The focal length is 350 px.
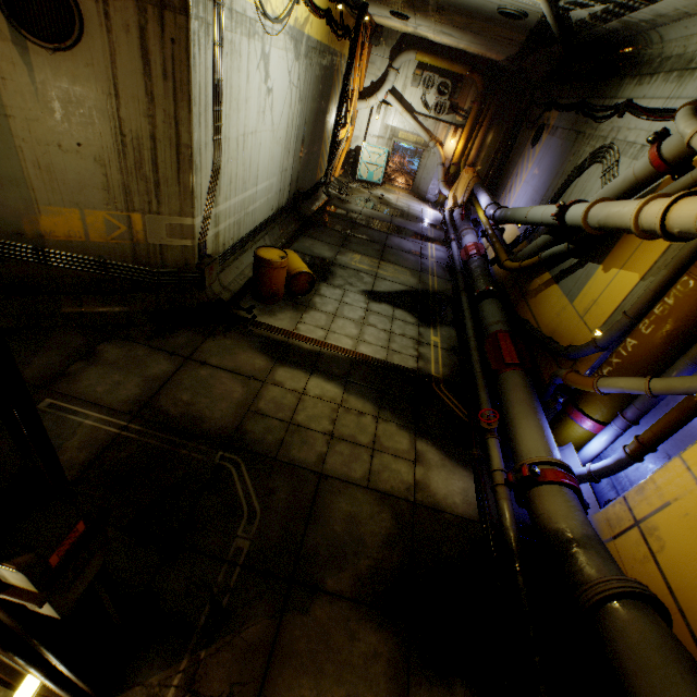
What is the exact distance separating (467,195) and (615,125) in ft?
28.5

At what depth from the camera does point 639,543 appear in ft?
15.9

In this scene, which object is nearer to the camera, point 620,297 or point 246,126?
point 620,297

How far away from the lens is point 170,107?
539cm

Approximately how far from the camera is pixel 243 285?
8.98 meters

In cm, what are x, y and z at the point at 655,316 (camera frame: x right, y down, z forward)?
(477, -50, 542)

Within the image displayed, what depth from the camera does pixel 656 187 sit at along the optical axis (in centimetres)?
661

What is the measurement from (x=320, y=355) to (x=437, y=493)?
3582 mm

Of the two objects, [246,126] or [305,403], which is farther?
[246,126]

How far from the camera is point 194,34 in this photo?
5.05m

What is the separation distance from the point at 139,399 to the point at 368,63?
70.3 feet

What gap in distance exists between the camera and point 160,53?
4.98 m

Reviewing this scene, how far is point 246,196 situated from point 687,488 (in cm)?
969

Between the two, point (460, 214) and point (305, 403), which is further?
point (460, 214)

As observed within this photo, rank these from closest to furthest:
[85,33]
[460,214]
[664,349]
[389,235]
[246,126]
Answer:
[85,33] < [664,349] < [246,126] < [389,235] < [460,214]

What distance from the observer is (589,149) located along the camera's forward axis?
373 inches

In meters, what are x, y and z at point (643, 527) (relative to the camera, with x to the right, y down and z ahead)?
(4.11, 2.50, 4.86)

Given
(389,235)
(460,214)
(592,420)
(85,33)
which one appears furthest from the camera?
(460,214)

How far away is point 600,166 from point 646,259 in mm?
3913

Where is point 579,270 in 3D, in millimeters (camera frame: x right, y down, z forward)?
(5447, -1833, 8203)

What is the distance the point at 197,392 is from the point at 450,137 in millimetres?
20534

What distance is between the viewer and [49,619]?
203 centimetres

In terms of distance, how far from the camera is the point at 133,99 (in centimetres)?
517
